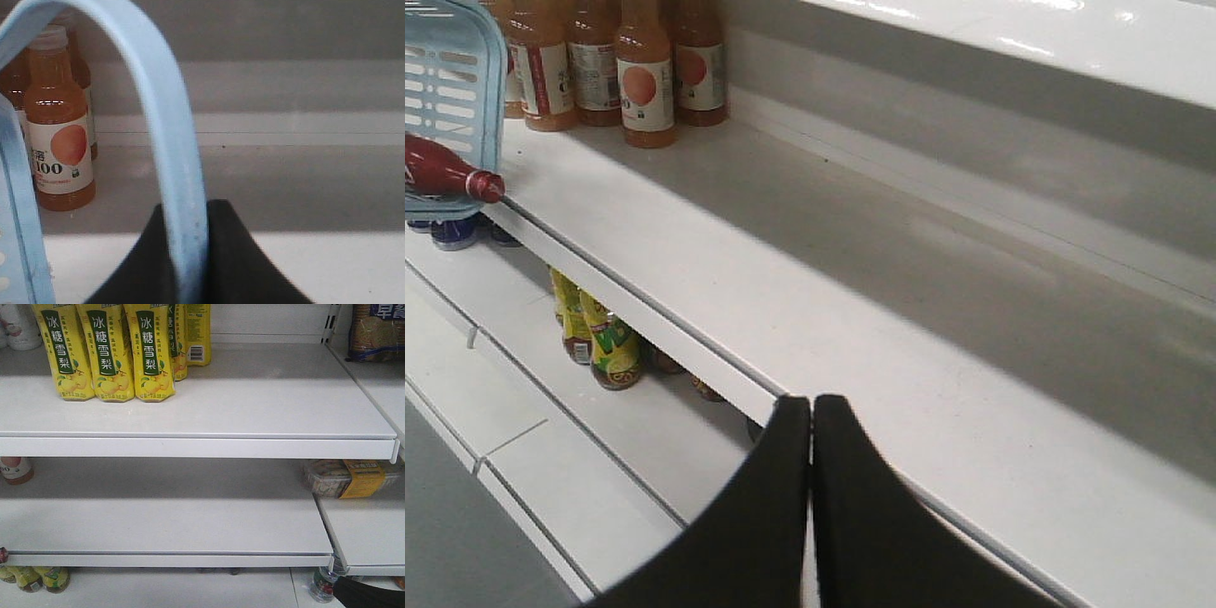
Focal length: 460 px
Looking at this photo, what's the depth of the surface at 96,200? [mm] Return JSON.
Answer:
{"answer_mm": 528}
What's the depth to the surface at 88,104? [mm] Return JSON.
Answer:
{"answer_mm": 574}
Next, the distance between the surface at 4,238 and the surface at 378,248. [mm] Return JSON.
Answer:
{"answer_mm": 345}
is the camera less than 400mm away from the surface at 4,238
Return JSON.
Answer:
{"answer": true}
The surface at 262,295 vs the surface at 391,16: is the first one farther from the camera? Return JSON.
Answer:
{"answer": false}
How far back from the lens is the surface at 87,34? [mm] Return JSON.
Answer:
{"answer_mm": 581}
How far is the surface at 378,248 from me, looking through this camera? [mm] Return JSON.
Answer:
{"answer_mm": 465}
